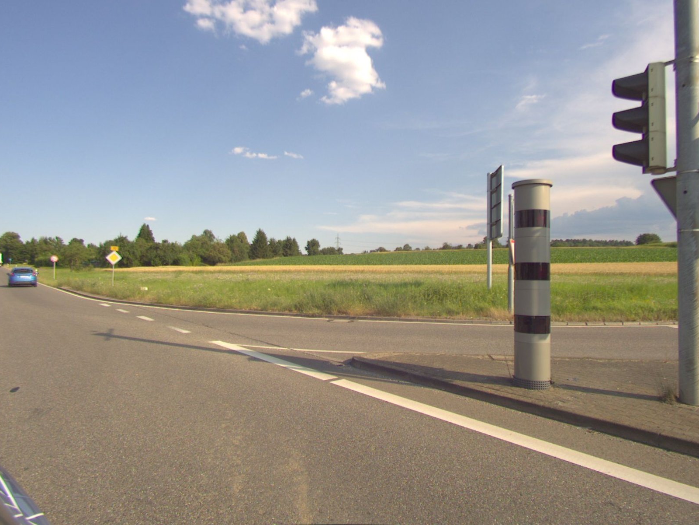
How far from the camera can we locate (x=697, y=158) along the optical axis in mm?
4497

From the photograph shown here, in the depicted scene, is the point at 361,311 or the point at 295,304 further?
the point at 295,304

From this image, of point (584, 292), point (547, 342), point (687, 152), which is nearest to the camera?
point (687, 152)

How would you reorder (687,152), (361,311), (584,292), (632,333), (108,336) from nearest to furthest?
(687,152), (108,336), (632,333), (361,311), (584,292)

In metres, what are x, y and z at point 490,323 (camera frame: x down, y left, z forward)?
(1.63, -3.86, 12.01)

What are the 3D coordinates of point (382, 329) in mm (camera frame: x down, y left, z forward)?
(1627, -839, 10972)

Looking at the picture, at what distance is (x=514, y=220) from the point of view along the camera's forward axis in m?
12.9

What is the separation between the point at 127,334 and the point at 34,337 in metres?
1.85

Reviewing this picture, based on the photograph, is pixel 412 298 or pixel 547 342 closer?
pixel 547 342

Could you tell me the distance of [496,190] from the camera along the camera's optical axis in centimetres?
1650

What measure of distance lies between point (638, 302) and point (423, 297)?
6.44 meters

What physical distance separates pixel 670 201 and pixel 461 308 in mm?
9477

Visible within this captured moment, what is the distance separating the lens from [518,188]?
17.2 feet

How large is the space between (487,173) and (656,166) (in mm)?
12358

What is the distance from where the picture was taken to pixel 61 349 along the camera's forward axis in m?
8.02

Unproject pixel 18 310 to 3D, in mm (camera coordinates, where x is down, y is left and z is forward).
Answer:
(1677, 11825, 15442)

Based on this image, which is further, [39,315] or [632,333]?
[39,315]

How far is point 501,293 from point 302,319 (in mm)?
7198

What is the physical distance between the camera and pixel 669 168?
480 centimetres

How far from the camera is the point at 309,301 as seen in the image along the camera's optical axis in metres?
14.2

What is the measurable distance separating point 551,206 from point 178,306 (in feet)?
47.7

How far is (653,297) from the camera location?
13940 mm

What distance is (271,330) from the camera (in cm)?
1032
